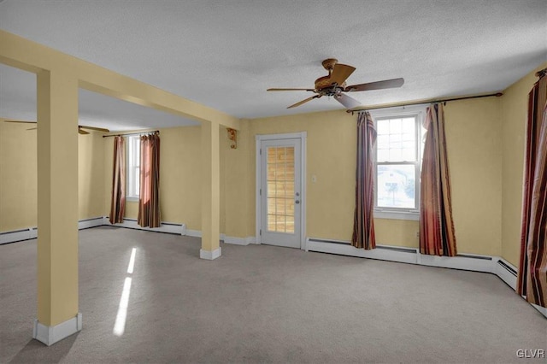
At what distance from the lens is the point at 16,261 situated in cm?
445

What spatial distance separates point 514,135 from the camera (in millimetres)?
3475

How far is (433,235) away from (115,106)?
17.6ft

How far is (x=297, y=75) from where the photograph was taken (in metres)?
3.12

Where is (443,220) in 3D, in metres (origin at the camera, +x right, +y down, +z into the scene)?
(2.47, 0.55, 4.05)

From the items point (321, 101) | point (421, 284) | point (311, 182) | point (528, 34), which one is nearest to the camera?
point (528, 34)

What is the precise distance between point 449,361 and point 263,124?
4.47m

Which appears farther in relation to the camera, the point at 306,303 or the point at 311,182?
the point at 311,182

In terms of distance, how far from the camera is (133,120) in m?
5.72

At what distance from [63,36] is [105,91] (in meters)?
0.78

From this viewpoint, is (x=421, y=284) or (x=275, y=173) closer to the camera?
(x=421, y=284)

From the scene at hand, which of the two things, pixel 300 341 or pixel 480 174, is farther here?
pixel 480 174

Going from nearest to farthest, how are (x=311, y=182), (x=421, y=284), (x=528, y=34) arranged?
(x=528, y=34) → (x=421, y=284) → (x=311, y=182)

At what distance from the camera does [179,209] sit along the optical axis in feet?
21.5

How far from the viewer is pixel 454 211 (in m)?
4.11

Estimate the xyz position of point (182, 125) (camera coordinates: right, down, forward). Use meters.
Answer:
(-2.05, -1.28, 6.30)

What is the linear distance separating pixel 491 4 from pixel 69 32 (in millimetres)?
3060

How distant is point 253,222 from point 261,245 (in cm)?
50

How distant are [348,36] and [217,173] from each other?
10.2 feet

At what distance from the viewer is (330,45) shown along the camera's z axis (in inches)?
95.5

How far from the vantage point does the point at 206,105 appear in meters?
4.42

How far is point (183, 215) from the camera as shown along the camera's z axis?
6.49m

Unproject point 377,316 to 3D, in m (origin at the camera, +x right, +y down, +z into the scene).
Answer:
(1.02, 1.32, 2.73)
